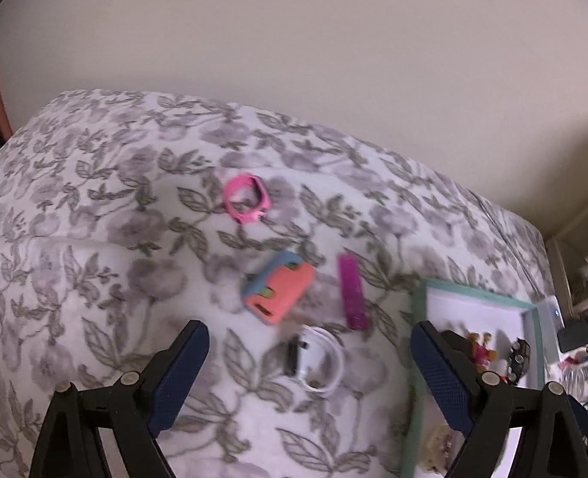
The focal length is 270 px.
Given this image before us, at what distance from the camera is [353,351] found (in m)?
0.23

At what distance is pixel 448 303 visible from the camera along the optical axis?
0.27 m

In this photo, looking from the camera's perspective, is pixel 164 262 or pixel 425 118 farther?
pixel 425 118

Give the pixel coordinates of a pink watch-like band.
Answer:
(249, 198)

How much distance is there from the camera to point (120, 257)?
9.51 inches

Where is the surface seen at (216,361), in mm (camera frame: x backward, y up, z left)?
(-209, -107, 69)

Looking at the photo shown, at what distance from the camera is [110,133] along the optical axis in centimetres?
34.7

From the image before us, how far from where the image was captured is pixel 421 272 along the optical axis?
29.4 cm

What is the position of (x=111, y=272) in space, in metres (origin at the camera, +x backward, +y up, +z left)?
(-0.232, -0.033, 0.194)

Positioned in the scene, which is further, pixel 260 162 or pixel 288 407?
pixel 260 162

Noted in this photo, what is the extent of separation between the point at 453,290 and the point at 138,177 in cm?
41.8

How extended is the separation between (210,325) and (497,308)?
36.2 cm

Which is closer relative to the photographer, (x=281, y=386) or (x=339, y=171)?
(x=281, y=386)

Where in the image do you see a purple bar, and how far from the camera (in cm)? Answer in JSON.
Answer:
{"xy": [351, 291], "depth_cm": 25.9}

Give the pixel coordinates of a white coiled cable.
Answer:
(319, 364)

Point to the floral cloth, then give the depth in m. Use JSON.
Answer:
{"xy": [94, 256], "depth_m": 0.233}

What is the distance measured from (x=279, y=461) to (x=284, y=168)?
33.5cm

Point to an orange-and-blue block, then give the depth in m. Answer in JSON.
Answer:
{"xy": [281, 293], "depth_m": 0.235}

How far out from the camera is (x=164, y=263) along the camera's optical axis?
250mm

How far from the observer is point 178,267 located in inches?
9.87

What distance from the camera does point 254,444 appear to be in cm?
17.3

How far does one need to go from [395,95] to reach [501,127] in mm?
199
